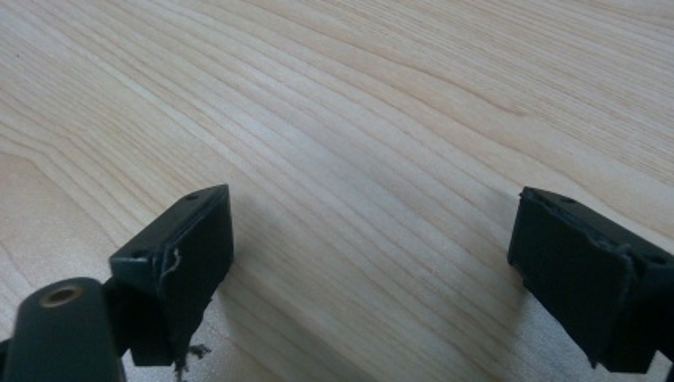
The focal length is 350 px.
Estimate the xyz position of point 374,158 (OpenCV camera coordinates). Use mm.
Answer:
(13, -11, 119)

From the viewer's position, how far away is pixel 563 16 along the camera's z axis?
0.490 feet

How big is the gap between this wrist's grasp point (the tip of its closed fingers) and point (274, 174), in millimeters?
33

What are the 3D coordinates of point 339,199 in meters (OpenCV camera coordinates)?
(0.001, 0.003, 0.113)

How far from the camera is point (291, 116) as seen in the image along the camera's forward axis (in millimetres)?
128

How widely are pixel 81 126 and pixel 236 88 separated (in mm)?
59

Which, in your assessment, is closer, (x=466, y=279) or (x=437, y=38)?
(x=466, y=279)

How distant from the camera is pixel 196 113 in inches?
5.12

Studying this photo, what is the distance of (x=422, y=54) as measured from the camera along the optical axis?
0.140 m

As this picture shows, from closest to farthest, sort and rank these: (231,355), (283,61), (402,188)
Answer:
(231,355) < (402,188) < (283,61)

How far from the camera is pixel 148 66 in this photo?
5.52 inches

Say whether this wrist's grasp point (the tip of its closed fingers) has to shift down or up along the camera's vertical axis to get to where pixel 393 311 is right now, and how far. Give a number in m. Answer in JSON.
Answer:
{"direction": "down", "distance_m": 0.027}

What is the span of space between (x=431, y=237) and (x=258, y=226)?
5.4 cm

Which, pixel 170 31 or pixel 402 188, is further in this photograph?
pixel 170 31

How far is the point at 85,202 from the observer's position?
115 mm

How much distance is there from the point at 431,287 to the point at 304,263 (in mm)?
38

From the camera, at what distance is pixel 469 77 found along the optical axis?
0.442 ft

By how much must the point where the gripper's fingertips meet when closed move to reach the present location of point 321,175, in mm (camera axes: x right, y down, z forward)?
(-14, -12, 4)

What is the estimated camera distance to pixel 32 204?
0.376 feet

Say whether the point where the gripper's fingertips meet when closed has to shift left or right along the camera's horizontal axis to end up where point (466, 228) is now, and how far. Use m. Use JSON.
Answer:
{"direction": "right", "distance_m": 0.032}

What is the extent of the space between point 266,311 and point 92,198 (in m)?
0.072

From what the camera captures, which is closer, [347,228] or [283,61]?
[347,228]

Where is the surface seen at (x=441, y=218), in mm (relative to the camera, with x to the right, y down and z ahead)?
(33, 9, 109)

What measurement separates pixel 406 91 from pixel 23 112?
14.8 cm

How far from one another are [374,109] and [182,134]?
0.071 metres

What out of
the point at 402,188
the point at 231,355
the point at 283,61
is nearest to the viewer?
the point at 231,355

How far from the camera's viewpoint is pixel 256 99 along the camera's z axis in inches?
5.19
